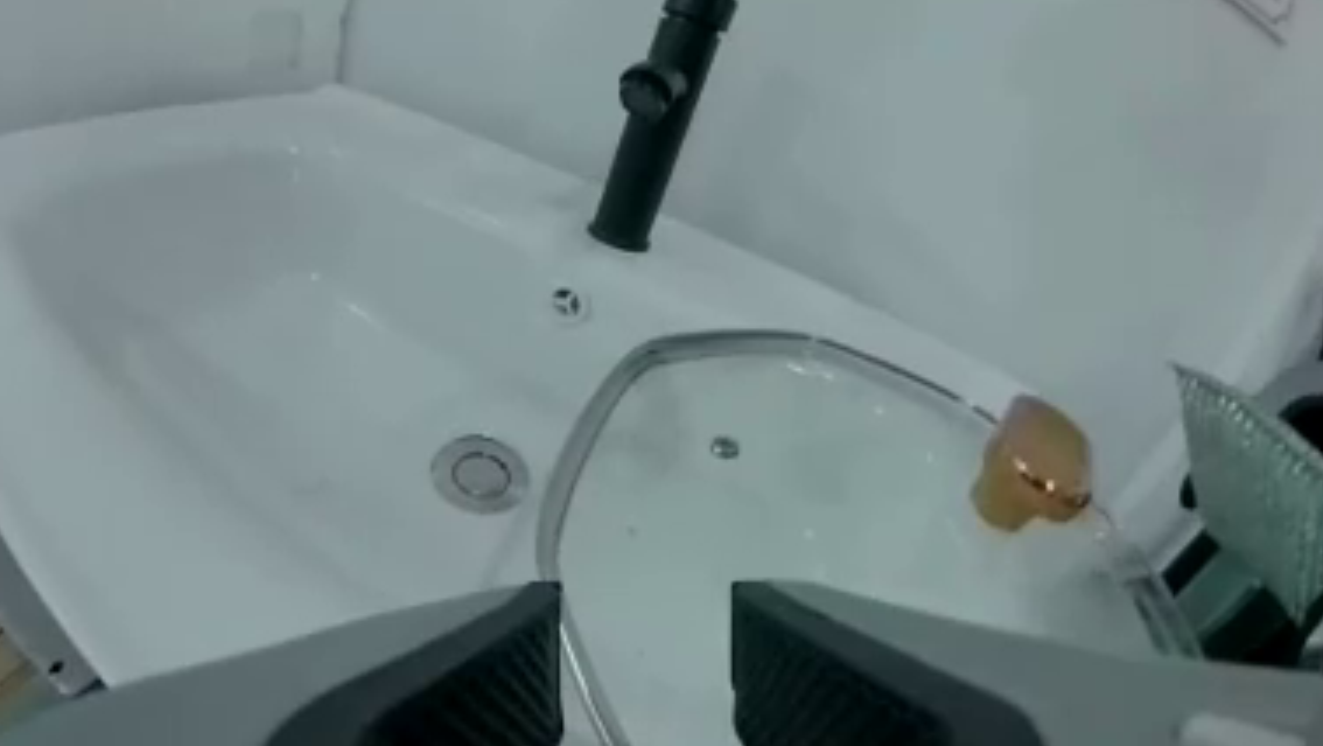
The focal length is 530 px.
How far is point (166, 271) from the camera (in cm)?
29.7
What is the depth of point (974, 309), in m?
0.396
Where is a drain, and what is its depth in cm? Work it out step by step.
Position in the image: (477, 467)
Endpoints: (432, 474), (526, 474)
Size in pixels = 526 - 432 = 94 px
Real size: about 6.0 cm
Depth = focal length * real size / size in pixels = 530 * 6.0 / 94 = 33.8 cm
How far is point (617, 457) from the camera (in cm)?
34.2
